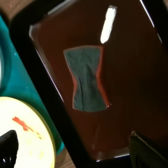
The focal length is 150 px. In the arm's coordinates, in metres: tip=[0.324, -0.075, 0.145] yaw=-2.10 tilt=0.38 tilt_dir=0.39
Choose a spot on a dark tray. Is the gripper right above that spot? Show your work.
Dark tray: at (149, 70)
Going straight down, the gripper lands at: (99, 91)
Error right in the picture ≈ 0.062 m
Error up in the picture ≈ 0.031 m
Picture right, in the arm's axes = (cos(yaw), sin(yaw)) = (cos(-2.10), sin(-2.10)) = (-0.505, -0.863)
Picture up, in the arm's axes = (-sin(yaw), cos(yaw)) = (0.863, -0.505)
Move = error right × picture right + error up × picture up = 0.062 × (-0.505, -0.863) + 0.031 × (0.863, -0.505) = (-0.005, -0.069) m
Goal = tip + move = (0.324, -0.075) + (-0.005, -0.069) = (0.319, -0.144) m
Distance to move = √((-0.005)² + (-0.069)²) = 0.069 m
Lined up (within 0.02 m)? 0.069 ≥ 0.02, so no
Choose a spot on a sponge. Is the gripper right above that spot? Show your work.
Sponge: at (87, 80)
Going straight down, the gripper lands at: (99, 91)
Error right in the picture ≈ -0.018 m
Error up in the picture ≈ 0.016 m
Picture right, in the arm's axes = (cos(yaw), sin(yaw)) = (cos(-2.10), sin(-2.10)) = (-0.505, -0.863)
Picture up, in the arm's axes = (-sin(yaw), cos(yaw)) = (0.863, -0.505)
Move = error right × picture right + error up × picture up = -0.018 × (-0.505, -0.863) + 0.016 × (0.863, -0.505) = (0.023, 0.007) m
Goal = tip + move = (0.324, -0.075) + (0.023, 0.007) = (0.347, -0.068) m
Distance to move = √(0.023² + 0.007²) = 0.024 m
Lined up (within 0.02 m)? 0.024 ≥ 0.02, so no
